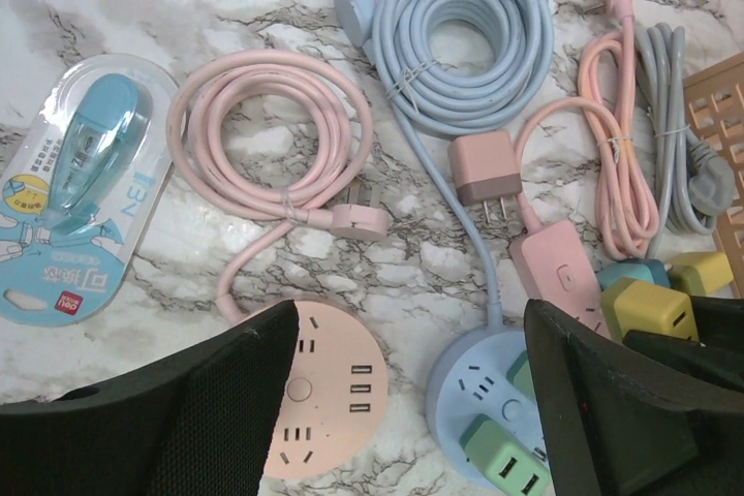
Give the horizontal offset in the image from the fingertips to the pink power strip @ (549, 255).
Right by 8.9cm.
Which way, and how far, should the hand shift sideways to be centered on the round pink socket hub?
Left by 5.4cm.
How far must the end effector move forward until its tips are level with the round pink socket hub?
2.1cm.
